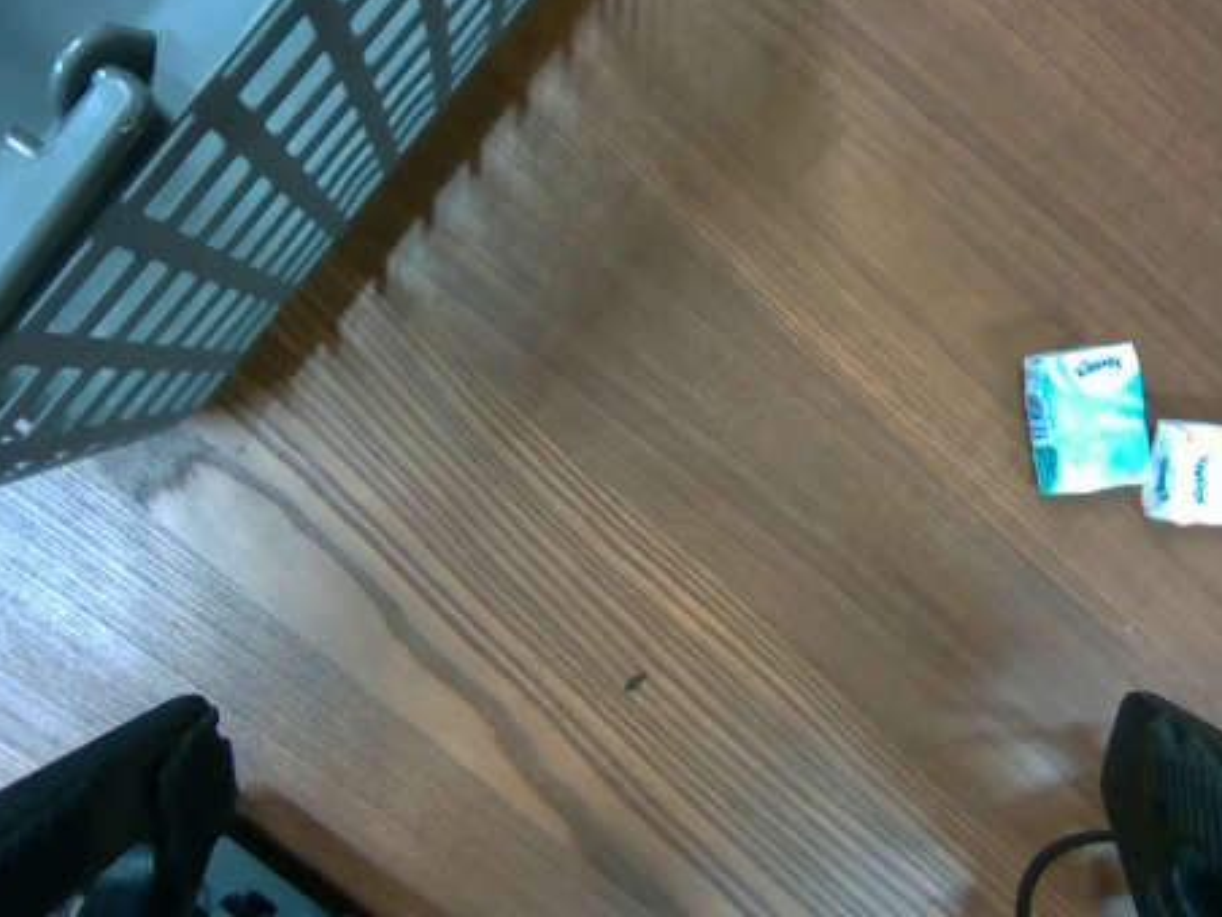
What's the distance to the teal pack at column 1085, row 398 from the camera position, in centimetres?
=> 43.8 cm
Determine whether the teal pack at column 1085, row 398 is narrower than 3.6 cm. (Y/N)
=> N
